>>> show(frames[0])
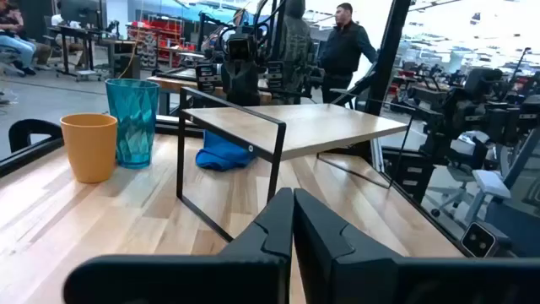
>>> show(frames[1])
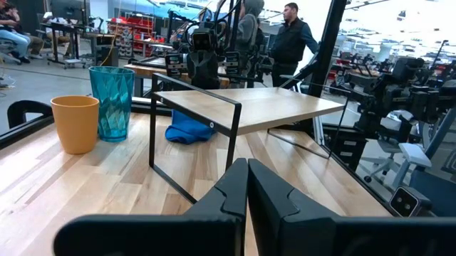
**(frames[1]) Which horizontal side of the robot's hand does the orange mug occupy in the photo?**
left

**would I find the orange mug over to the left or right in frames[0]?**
left

